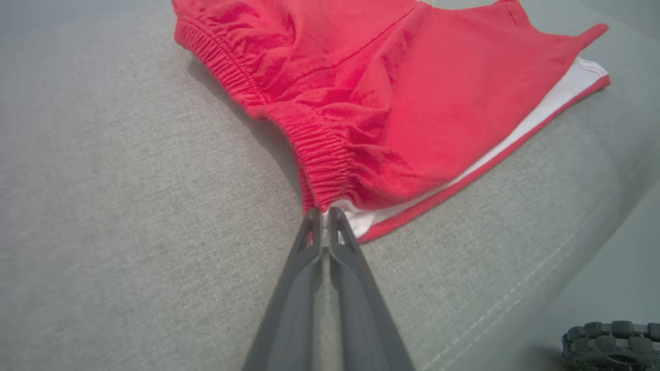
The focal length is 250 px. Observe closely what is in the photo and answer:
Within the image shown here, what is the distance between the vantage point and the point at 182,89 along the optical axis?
16.0cm

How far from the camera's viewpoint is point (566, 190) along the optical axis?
0.153 m

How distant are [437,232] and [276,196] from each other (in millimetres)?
83

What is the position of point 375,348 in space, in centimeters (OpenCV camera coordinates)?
(1.1, 3.4, 5.7)

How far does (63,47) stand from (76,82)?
0.075 meters

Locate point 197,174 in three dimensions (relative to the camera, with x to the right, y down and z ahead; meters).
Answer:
(-0.065, -0.011, 0.127)

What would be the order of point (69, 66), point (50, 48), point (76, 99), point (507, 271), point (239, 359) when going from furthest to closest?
point (50, 48), point (69, 66), point (76, 99), point (507, 271), point (239, 359)

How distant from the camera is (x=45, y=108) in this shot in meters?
0.148

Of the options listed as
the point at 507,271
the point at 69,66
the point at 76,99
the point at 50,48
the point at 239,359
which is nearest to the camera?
the point at 239,359

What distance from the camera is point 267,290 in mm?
106

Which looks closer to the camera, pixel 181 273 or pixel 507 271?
pixel 181 273

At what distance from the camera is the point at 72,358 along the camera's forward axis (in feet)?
0.286

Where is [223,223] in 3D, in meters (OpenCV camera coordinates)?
(-0.048, 0.012, 0.116)

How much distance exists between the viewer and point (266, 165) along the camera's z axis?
0.134 metres

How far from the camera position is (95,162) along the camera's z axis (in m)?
0.126

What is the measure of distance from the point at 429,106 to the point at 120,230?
17.8 centimetres

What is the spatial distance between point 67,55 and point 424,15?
29.6 cm

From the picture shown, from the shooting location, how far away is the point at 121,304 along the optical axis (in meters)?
0.097

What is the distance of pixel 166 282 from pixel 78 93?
149 millimetres

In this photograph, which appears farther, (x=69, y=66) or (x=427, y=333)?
(x=69, y=66)

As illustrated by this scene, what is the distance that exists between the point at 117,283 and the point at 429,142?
0.161 m

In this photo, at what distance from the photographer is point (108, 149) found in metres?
0.131

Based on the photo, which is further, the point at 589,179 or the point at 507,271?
the point at 589,179
